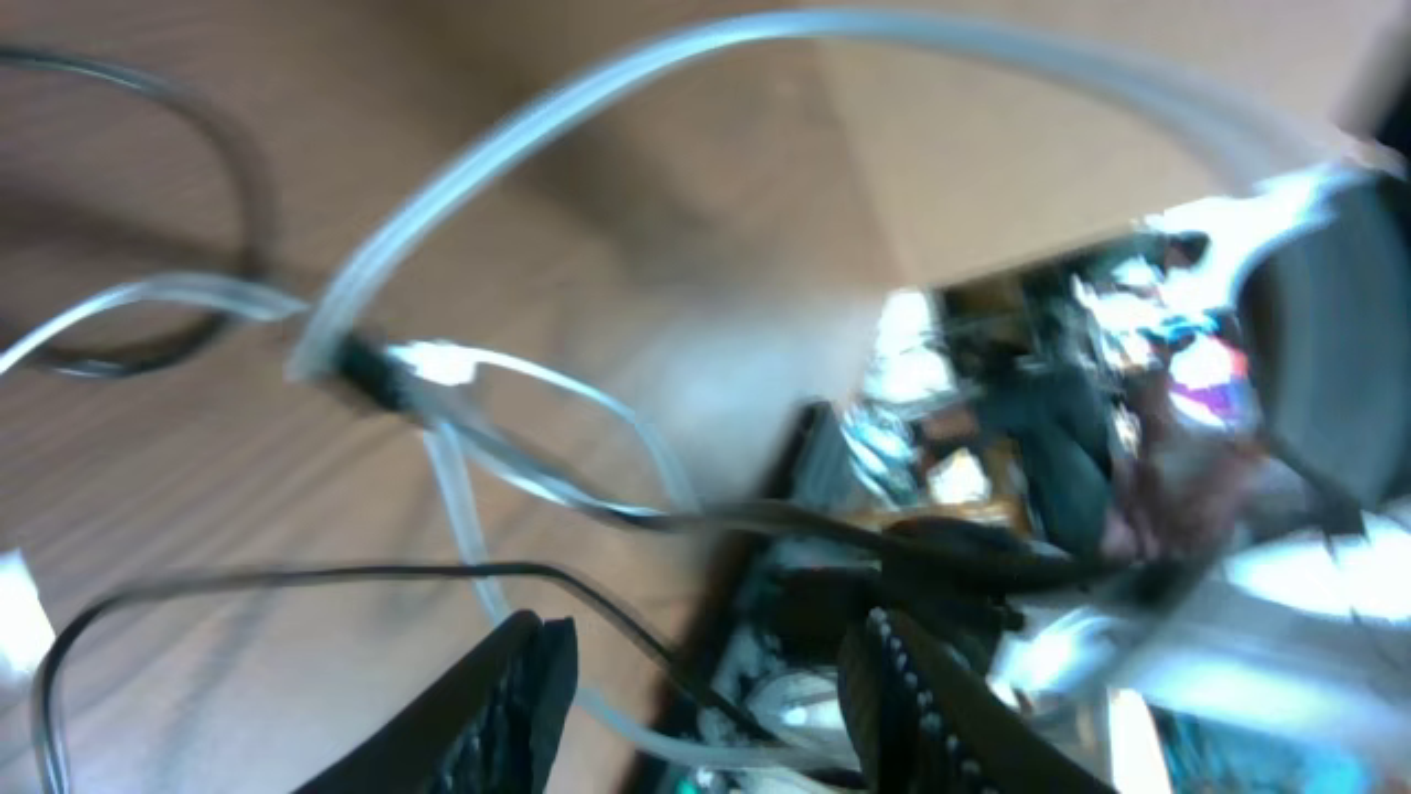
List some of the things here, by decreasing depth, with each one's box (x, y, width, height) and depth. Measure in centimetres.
- white cable: [287, 9, 1029, 370], 71.7 cm
- black cable: [0, 44, 276, 335], 25.7 cm
- white cable: [0, 273, 306, 102], 25.1 cm
- black cable: [31, 562, 743, 232], 19.0 cm

